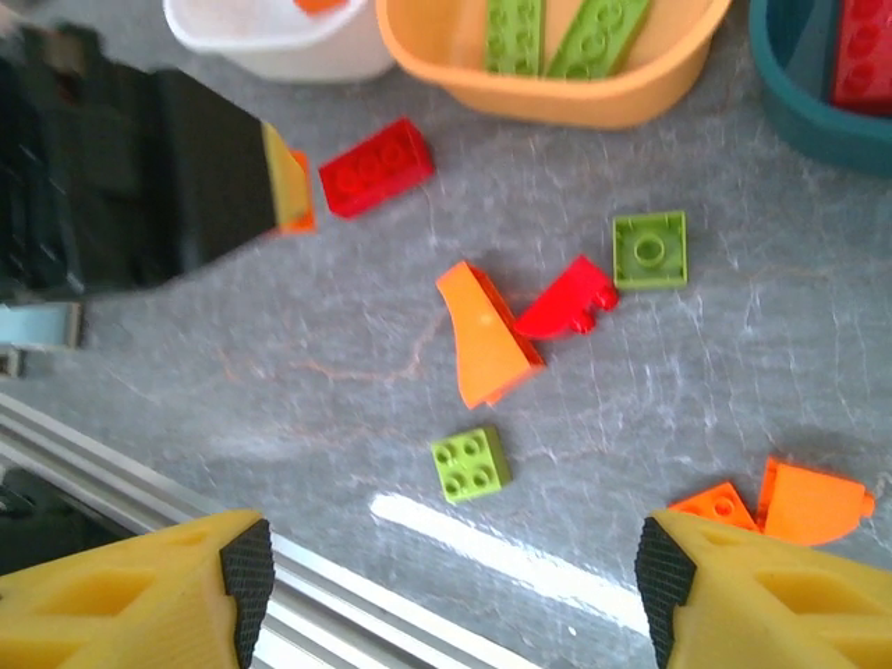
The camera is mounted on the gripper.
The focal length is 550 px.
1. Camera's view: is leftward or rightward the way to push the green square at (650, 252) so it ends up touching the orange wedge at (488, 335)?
leftward
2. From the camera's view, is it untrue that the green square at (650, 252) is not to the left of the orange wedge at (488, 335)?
no
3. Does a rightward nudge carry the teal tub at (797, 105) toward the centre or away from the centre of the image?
away from the centre
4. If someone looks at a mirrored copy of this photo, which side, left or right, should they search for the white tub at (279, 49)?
right
